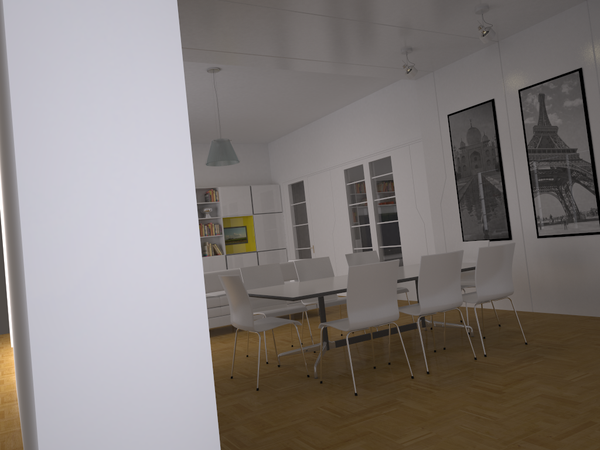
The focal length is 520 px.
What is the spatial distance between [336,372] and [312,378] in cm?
25

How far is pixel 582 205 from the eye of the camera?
5.60 metres

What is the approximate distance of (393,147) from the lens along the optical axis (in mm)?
8431

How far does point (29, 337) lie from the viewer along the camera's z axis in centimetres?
112

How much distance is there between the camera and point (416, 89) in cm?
768

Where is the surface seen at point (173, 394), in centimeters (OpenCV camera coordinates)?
(-31, 44, 126)

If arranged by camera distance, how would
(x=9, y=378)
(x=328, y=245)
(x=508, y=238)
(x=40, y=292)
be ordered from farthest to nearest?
(x=328, y=245) > (x=508, y=238) > (x=9, y=378) > (x=40, y=292)

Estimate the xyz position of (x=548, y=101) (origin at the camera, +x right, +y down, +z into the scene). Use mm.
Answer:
(2804, -1274, 5856)

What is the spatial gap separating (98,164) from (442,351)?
13.8 feet

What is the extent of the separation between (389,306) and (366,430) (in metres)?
1.13

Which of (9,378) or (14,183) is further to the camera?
(9,378)

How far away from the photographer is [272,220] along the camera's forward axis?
11.7m

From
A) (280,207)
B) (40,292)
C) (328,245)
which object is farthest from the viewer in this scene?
(280,207)

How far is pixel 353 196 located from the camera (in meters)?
9.59

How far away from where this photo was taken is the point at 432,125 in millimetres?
7458

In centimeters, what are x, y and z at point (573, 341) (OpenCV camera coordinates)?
(243, 113, 460)

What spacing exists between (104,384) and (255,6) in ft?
13.9

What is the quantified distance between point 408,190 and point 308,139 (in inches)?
124

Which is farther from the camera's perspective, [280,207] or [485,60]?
[280,207]

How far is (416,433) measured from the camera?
292 centimetres

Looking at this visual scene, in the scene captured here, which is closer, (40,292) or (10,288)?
(40,292)

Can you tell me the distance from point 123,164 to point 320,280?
13.7 ft

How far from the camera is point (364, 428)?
122 inches
